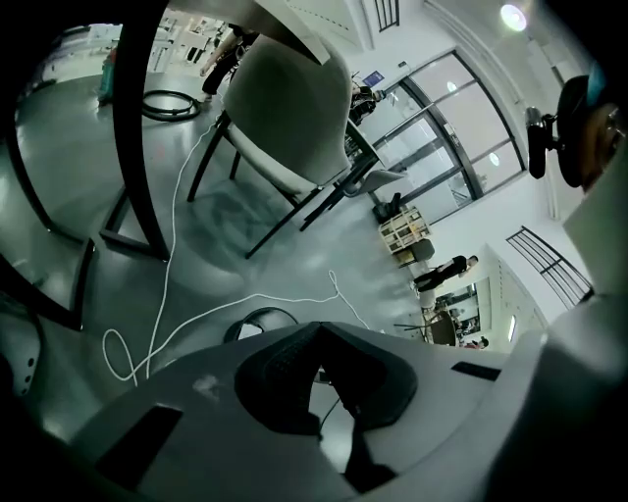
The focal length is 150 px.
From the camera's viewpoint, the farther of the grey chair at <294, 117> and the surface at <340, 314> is the surface at <340, 314>.
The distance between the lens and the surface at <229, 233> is 0.701 metres.
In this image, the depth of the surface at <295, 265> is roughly 0.941 metres.
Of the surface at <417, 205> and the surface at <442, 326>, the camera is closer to the surface at <442, 326>.
